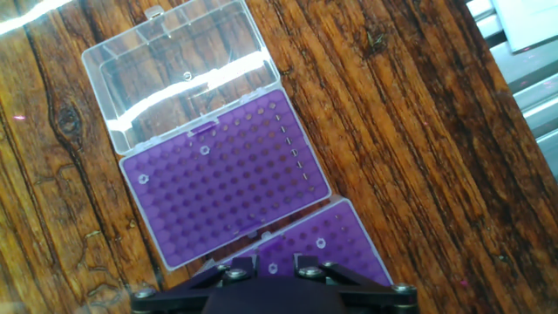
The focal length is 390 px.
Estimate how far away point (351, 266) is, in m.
0.262
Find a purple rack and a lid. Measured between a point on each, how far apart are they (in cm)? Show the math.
Purple rack: pixel (231, 175), depth: about 26.5 cm
Lid: pixel (177, 69), depth: about 31.1 cm
Gap across the image: about 9.4 cm
Depth gap = 31.1 - 26.5 = 4.6 cm
Distance = sqrt(gap across the image^2 + depth gap^2) = sqrt(9.4^2 + 4.6^2) = 10.5 cm
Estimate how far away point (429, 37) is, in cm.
30.8
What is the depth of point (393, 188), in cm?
30.7
